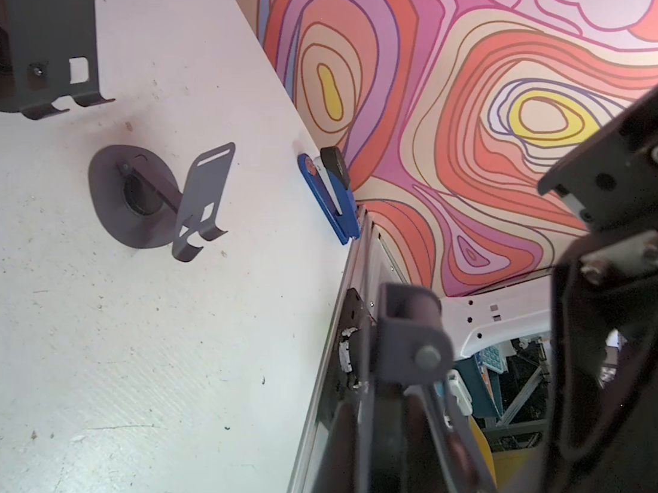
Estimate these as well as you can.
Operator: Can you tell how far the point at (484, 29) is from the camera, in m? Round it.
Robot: 0.56 m.
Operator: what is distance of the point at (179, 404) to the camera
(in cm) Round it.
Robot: Its depth is about 33 cm.
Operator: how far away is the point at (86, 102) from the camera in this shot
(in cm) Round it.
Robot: It's about 28 cm away.
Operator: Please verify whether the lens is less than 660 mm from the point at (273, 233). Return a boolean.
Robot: True
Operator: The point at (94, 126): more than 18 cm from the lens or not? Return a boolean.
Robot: True
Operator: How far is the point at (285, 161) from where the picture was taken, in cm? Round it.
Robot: 56 cm or so.
